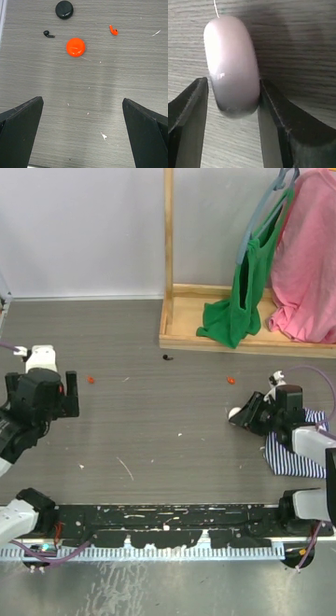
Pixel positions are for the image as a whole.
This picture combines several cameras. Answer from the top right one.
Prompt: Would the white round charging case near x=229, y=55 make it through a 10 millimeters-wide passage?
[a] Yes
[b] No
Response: b

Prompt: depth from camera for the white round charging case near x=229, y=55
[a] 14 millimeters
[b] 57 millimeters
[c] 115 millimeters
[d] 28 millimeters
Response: c

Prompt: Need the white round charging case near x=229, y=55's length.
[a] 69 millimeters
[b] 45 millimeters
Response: b

